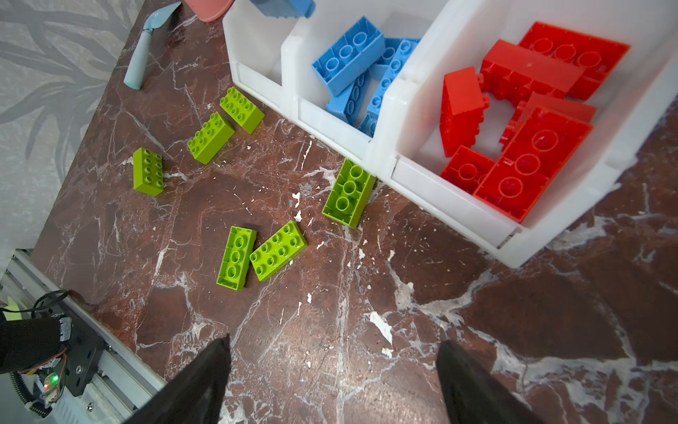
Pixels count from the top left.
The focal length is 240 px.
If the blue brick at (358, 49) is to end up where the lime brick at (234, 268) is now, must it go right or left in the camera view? left
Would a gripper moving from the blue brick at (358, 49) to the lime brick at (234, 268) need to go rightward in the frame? no
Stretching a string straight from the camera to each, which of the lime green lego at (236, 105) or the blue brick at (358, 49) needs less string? the blue brick
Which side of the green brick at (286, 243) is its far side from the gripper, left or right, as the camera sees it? left
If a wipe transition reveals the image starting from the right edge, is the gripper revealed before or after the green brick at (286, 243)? before
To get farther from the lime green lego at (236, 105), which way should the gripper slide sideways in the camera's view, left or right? right
